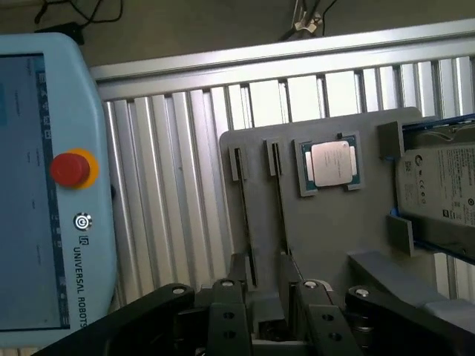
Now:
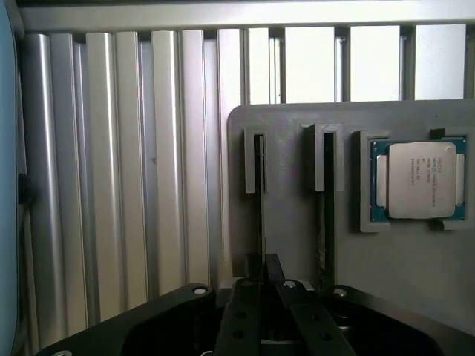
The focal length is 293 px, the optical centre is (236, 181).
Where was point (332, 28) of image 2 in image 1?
[276, 80]
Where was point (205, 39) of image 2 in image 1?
[203, 94]
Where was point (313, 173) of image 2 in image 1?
[270, 166]
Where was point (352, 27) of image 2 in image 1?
[288, 79]
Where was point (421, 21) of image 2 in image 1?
[327, 71]
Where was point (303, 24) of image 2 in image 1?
[258, 80]
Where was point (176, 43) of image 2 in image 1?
[187, 99]
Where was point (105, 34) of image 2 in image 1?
[145, 98]
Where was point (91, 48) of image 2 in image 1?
[138, 107]
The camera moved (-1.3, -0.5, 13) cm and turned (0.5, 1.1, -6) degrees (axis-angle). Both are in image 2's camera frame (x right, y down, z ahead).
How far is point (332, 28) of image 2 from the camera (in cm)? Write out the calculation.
In image 1: (276, 80)
Lens distortion: small
Without the rotation = (276, 80) rotated by (-0.5, -1.1, 6) degrees = (280, 88)
Shift in y = 88 - 28 = 60 px
Pixels from centre = 88 - 181 = -93 px
Depth = (focal length · move down - pixels from centre · move ahead) / shift = (293 · (-0.5) - (-93) · 13) / 60 = (-146.5 - (-1209)) / 60 = 1062.5 / 60 = 17.7 cm
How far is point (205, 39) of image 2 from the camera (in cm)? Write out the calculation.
In image 1: (203, 94)
Lens distortion: small
Without the rotation = (203, 94) rotated by (-0.5, -1.1, 6) degrees = (207, 93)
Shift in y = 93 - 39 = 54 px
Pixels from centre = 93 - 181 = -88 px
Depth = (focal length · move down - pixels from centre · move ahead) / shift = (293 · (-0.5) - (-88) · 13) / 54 = (-146.5 - (-1144)) / 54 = 997.5 / 54 = 18.5 cm
